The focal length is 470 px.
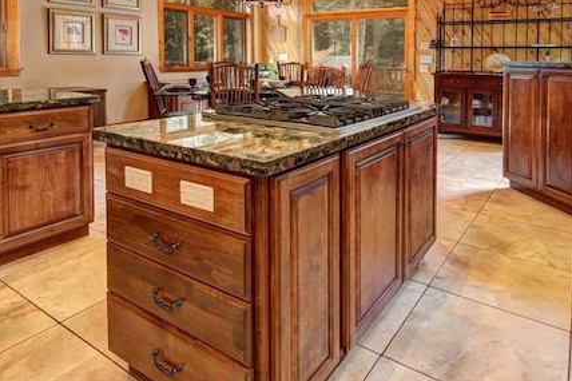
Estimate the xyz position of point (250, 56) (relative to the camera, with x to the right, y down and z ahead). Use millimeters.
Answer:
(-684, -2603, 8924)

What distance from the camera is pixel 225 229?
122cm

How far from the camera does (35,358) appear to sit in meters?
1.78

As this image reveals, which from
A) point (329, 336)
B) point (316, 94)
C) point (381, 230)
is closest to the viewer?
point (329, 336)

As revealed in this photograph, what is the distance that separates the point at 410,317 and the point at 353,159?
0.90 metres

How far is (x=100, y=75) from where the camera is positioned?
6.40 meters

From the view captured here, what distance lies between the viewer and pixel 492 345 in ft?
5.97

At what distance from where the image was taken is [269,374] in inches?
49.4

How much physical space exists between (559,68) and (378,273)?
2.39 meters

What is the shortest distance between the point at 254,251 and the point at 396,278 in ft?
3.39

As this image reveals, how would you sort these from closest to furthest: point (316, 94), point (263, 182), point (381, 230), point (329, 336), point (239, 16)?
1. point (263, 182)
2. point (329, 336)
3. point (381, 230)
4. point (316, 94)
5. point (239, 16)

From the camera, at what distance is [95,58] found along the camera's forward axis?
20.6 feet

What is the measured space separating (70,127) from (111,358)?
141 centimetres

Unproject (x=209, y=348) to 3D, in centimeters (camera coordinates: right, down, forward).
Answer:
(-21, 44, 132)

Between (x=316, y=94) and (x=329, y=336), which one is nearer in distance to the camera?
(x=329, y=336)

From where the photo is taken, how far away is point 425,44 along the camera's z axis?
720 centimetres

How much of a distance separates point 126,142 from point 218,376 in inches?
29.0

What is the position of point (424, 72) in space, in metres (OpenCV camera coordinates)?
(2.23, -1.90, 7.35)

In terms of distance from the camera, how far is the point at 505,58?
6490mm

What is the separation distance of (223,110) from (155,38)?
19.0 ft

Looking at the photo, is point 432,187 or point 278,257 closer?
point 278,257

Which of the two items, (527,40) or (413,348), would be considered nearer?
(413,348)

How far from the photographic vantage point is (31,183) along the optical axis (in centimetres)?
251
